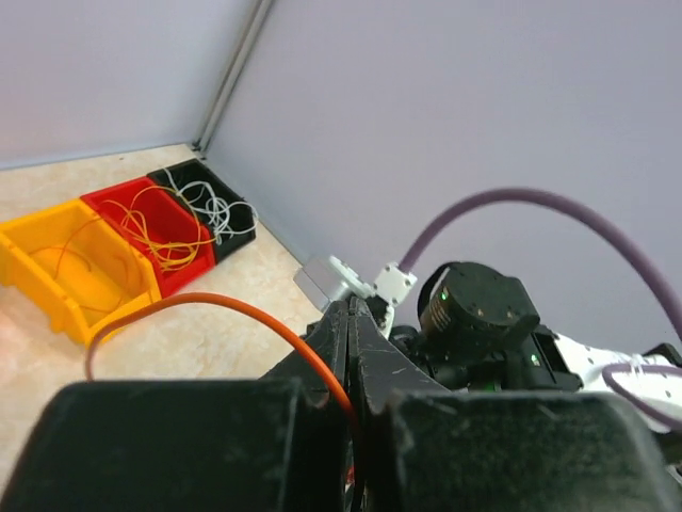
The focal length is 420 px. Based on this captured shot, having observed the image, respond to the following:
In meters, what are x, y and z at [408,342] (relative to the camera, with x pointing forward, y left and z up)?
(0.332, -0.050, -0.069)

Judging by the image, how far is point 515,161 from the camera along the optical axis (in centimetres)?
67.2

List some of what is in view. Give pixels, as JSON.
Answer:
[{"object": "orange cable", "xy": [221, 301]}]

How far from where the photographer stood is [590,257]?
2.185 feet

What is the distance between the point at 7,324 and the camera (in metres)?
0.501

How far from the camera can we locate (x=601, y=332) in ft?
2.294

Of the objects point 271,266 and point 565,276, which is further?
point 271,266

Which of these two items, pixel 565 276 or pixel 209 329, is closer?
pixel 209 329

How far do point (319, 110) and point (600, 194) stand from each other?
51.4 centimetres

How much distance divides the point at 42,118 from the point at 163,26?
0.786 ft

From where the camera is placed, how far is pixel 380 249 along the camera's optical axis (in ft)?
2.795

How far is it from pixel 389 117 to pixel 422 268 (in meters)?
0.292

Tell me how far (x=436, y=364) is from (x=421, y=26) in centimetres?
58.3

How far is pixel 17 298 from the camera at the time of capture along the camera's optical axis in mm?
525

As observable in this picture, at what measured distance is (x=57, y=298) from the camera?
484 millimetres

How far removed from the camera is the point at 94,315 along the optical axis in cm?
56.1

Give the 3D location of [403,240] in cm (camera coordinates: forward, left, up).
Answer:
(82.1, -11.2, 3.2)

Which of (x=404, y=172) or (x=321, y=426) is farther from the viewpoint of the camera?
(x=404, y=172)
